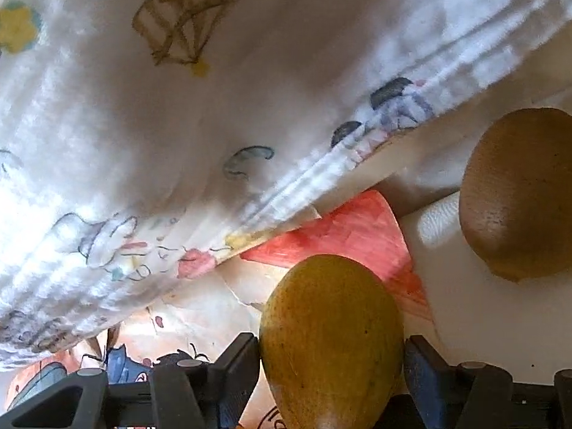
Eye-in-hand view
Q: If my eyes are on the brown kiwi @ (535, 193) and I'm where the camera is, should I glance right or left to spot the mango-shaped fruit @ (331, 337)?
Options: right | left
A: left
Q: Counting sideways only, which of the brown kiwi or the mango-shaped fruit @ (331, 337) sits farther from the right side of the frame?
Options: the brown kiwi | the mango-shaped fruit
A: the mango-shaped fruit
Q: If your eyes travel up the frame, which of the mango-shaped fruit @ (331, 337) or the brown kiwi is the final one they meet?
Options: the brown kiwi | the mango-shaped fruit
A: the brown kiwi
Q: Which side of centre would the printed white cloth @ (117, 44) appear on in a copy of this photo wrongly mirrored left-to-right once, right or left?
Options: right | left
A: right
